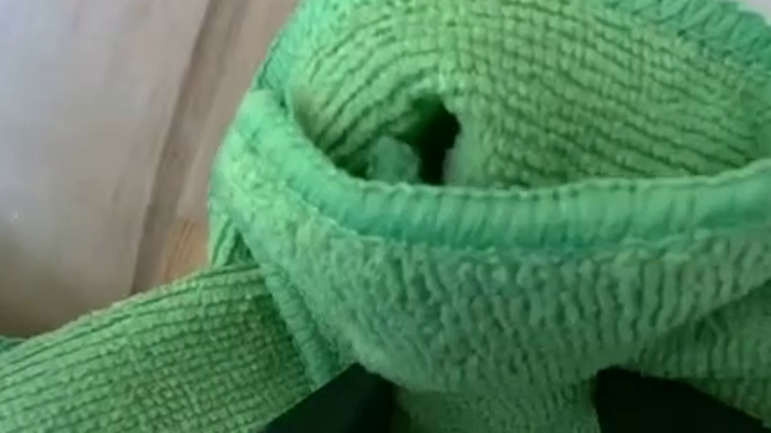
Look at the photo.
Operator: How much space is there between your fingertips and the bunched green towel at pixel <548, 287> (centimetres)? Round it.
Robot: 4cm
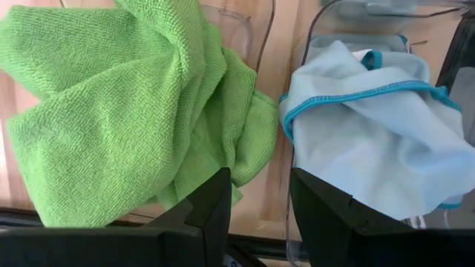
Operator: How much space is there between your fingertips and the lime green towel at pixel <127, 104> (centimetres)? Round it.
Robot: 10cm
